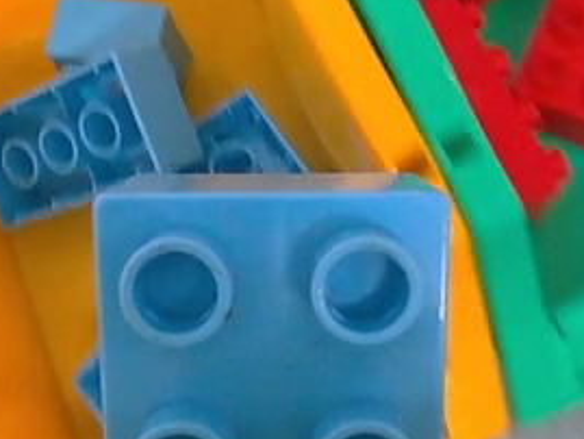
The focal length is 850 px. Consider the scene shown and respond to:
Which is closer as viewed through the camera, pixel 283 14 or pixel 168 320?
pixel 168 320

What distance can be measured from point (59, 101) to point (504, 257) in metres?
0.119

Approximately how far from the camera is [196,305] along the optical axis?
0.076 meters

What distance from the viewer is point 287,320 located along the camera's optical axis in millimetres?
75

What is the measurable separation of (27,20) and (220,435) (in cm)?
22.0

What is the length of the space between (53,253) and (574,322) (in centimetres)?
14.9

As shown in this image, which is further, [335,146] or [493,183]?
[335,146]

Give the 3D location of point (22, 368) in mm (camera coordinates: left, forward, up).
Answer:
(71, 220, -39)

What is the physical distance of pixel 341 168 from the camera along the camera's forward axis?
0.227 m

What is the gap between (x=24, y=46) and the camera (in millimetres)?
270

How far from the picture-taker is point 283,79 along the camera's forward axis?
25.8cm

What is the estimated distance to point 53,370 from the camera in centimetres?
24.1

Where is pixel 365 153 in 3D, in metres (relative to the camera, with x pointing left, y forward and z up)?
(-0.016, 0.184, 0.014)

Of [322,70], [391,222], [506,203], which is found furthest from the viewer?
[322,70]

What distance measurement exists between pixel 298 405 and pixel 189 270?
0.015 metres

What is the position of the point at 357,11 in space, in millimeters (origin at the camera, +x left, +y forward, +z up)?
(-14, 188, 45)

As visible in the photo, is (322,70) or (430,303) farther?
(322,70)

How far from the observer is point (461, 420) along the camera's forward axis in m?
0.195

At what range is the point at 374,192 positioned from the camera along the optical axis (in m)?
0.074

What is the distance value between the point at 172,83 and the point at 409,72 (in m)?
0.073

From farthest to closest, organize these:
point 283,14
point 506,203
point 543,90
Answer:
point 543,90, point 283,14, point 506,203

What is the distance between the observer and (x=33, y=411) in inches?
8.47
